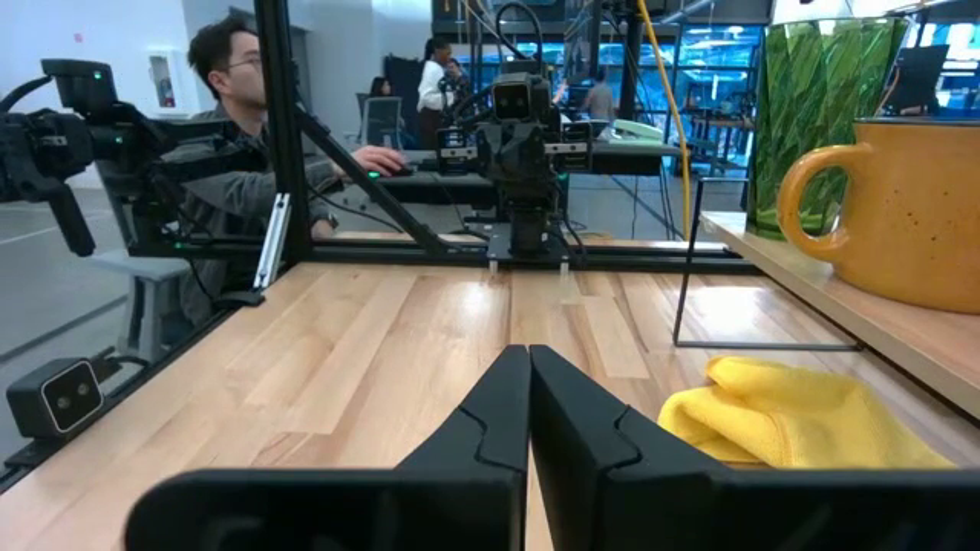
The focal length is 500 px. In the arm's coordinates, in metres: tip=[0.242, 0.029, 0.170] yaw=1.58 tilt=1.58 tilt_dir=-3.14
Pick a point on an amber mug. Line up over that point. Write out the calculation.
Amber mug: at (899, 250)
Where the gripper would land: below the image
Error right in the image ≈ 0.214 m
Error up in the image ≈ 0.160 m
Image right, in the arm's axes = (cos(yaw), sin(yaw)) = (cos(1.58), sin(1.58)) = (-0.009, 1.000)
Image up, in the arm's axes = (-sin(yaw), cos(yaw)) = (-1.000, -0.009)
Move = error right × image right + error up × image up = 0.214 × (-0.009, 1.000) + 0.160 × (-1.000, -0.009) = (-0.162, 0.213) m
Goal = tip + move = (0.242, 0.029) + (-0.162, 0.213) = (0.080, 0.242) m
Distance to move = √((-0.162)² + 0.213²) = 0.268 m
Already lined up (within 0.02 m)? 0.268 ≥ 0.02, so no
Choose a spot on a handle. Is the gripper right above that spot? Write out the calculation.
Handle: at (838, 155)
Where the gripper would land: below the image
Error right in the image ≈ 0.190 m
Error up in the image ≈ 0.191 m
Image right, in the arm's axes = (cos(yaw), sin(yaw)) = (cos(1.58), sin(1.58)) = (-0.009, 1.000)
Image up, in the arm's axes = (-sin(yaw), cos(yaw)) = (-1.000, -0.009)
Move = error right × image right + error up × image up = 0.190 × (-0.009, 1.000) + 0.191 × (-1.000, -0.009) = (-0.193, 0.188) m
Goal = tip + move = (0.242, 0.029) + (-0.193, 0.188) = (0.049, 0.217) m
Distance to move = √((-0.193)² + 0.188²) = 0.269 m
Lined up (within 0.02 m)? 0.269 ≥ 0.02, so no
